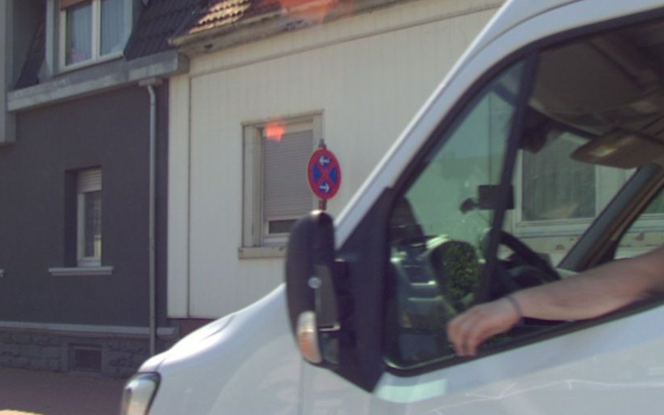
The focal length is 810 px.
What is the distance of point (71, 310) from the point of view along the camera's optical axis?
1206 centimetres

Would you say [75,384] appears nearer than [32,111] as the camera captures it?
Yes

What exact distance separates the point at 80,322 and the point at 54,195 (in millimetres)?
2083

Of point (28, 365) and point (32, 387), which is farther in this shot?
point (28, 365)

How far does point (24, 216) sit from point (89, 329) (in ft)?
7.96

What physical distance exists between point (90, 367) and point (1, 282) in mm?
2438

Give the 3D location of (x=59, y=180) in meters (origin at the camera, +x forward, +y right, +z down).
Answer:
(12.44, -4.33, -0.42)

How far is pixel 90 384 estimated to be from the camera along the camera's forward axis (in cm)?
1127

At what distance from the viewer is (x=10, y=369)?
511 inches

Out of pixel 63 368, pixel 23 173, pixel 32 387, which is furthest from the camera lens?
pixel 23 173

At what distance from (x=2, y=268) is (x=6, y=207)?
3.31 ft

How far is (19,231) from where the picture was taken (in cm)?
1296

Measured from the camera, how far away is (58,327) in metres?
12.1

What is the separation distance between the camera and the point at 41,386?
10.9 meters

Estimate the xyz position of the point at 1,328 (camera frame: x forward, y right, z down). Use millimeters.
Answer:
(12982, -5586, 1966)

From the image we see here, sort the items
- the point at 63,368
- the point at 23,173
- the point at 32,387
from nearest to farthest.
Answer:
the point at 32,387 < the point at 63,368 < the point at 23,173

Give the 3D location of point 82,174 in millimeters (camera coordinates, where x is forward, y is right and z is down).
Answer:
(12536, -3987, -523)

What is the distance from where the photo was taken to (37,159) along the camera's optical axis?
505 inches

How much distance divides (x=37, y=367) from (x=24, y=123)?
3.94m

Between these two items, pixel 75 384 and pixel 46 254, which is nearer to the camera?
pixel 75 384

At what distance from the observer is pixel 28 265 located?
12.8 metres

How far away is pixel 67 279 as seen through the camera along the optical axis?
12189 mm

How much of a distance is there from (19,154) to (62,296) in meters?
2.63
